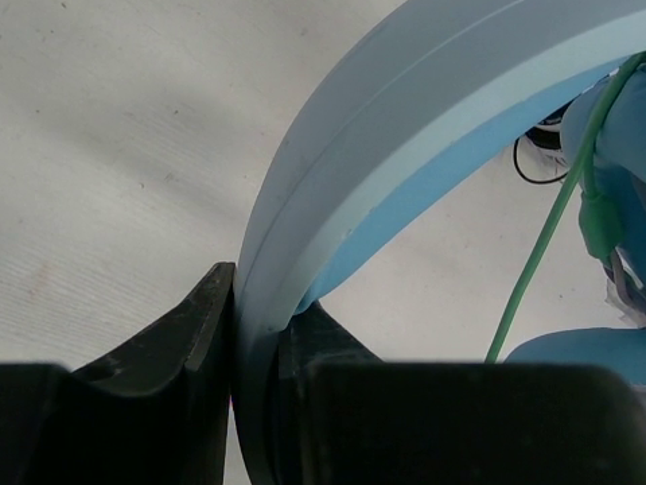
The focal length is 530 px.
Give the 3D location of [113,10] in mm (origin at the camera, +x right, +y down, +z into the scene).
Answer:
(-135, -150, 323)

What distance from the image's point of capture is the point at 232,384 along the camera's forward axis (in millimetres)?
114

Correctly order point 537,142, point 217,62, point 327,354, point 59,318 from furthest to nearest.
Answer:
point 537,142, point 217,62, point 59,318, point 327,354

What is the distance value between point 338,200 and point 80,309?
1.021 feet

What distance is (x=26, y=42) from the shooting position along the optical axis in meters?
0.301

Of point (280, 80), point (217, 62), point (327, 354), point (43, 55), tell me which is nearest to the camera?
point (327, 354)

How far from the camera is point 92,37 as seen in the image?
1.049ft

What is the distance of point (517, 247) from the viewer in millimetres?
565

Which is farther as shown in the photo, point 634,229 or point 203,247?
point 203,247

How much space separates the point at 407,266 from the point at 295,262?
1.332ft

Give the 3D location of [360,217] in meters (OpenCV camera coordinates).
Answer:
(0.006, -0.004, 0.090)

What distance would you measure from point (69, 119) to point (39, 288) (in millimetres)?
112

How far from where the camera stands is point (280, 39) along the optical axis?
387mm

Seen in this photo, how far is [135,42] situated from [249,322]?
0.296m

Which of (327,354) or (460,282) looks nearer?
(327,354)

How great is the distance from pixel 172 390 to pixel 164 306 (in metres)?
0.332

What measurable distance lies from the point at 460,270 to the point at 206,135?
28.7cm

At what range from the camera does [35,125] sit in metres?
0.312

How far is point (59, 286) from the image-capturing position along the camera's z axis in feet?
1.107

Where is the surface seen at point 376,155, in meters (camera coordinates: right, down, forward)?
(0.009, -0.014, 0.088)

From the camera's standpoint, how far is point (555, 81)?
84mm

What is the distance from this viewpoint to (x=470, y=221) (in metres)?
0.523

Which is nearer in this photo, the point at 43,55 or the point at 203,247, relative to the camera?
the point at 43,55
